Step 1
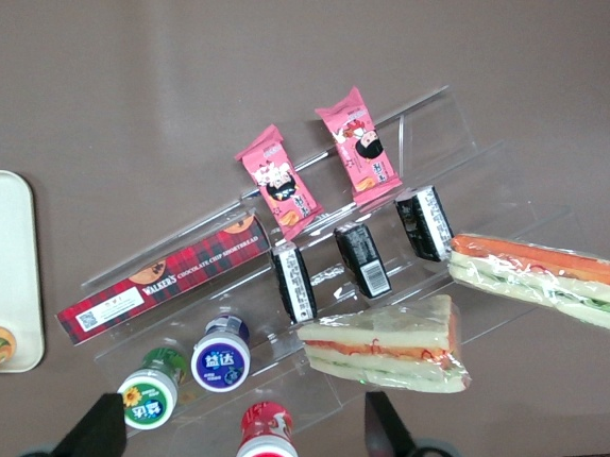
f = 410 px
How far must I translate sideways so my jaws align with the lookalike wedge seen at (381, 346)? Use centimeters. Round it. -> right 10
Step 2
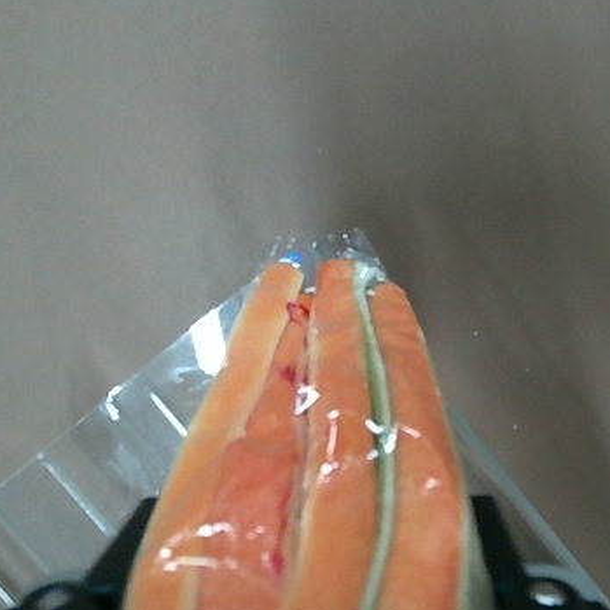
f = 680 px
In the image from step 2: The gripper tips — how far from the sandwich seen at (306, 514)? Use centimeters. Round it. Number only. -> 5
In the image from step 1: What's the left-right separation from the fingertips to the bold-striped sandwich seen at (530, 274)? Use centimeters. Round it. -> right 23
